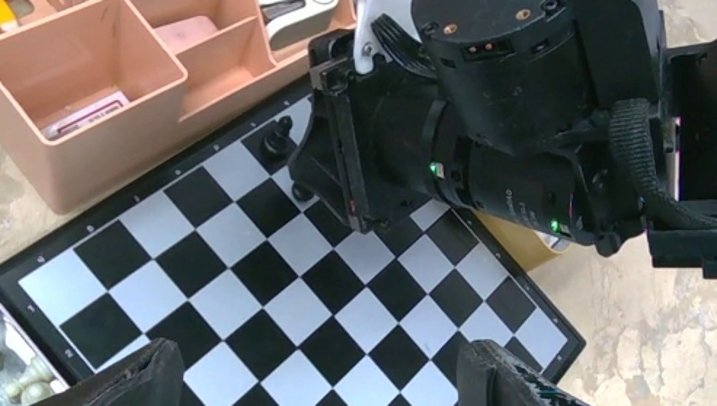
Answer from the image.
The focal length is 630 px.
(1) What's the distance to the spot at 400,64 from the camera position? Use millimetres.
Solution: 280 mm.
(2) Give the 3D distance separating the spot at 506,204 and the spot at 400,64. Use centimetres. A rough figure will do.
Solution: I get 8 cm.
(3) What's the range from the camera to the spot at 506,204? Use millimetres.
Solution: About 251 mm.
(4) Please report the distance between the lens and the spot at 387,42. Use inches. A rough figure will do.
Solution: Roughly 11 in.
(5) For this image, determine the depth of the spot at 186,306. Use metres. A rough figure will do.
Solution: Somewhere near 0.36 m.
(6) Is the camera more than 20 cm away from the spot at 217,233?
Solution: yes
